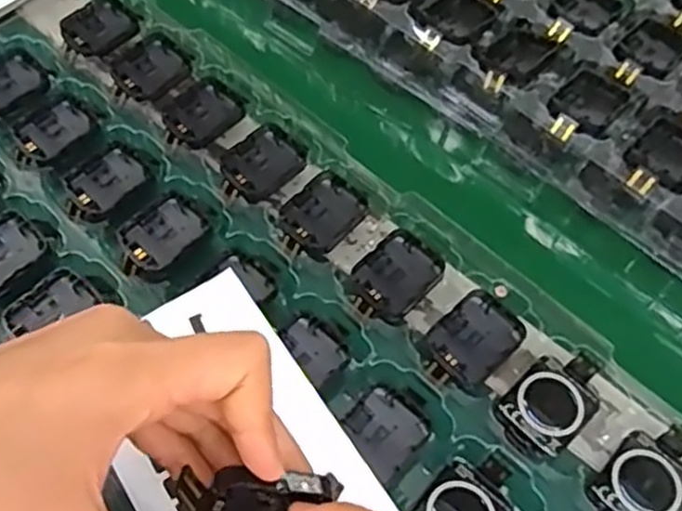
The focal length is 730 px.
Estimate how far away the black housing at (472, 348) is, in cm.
33.0
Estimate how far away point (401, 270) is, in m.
0.343
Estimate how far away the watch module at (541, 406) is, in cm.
32.0
